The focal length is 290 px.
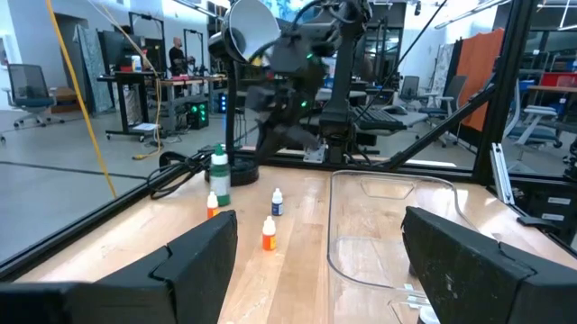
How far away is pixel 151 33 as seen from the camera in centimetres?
483.4

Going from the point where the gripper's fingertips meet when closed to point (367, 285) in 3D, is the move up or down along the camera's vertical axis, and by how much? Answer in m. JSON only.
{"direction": "down", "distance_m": 0.128}

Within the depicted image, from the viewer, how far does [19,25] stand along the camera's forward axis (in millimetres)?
4428

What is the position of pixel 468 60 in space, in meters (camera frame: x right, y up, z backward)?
(2.445, 1.444, -3.986)

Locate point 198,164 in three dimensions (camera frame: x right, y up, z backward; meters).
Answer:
(-0.214, 0.002, -0.678)

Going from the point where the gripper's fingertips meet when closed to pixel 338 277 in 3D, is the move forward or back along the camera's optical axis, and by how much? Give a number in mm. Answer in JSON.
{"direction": "forward", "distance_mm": 265}

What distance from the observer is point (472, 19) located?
410.4 cm

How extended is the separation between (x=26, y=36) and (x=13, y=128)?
4.802 feet

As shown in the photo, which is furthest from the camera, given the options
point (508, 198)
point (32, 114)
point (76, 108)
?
point (76, 108)

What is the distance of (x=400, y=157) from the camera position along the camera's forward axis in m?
0.774

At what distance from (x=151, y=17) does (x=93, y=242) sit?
523.5 cm

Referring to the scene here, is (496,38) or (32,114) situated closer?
(496,38)

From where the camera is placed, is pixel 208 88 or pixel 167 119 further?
pixel 208 88

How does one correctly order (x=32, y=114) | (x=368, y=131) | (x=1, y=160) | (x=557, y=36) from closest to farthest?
(x=368, y=131)
(x=1, y=160)
(x=557, y=36)
(x=32, y=114)

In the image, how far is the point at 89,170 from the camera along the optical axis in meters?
3.068

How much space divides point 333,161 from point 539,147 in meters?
4.704

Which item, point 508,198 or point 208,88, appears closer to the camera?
point 508,198

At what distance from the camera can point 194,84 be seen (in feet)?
16.308

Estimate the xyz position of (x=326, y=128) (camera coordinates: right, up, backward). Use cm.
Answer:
(9.0, 9.3, -73.5)

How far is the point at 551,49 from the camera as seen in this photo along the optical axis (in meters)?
4.355

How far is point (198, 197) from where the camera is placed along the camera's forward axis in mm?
584

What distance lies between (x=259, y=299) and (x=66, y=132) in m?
5.670

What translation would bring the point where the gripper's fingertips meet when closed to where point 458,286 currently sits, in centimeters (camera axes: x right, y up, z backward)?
(3.4, -1.3, 3.4)

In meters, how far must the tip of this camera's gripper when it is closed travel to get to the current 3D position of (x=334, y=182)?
0.591

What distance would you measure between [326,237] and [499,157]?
47.0cm

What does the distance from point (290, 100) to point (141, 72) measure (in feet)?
13.998

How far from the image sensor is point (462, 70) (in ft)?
13.538
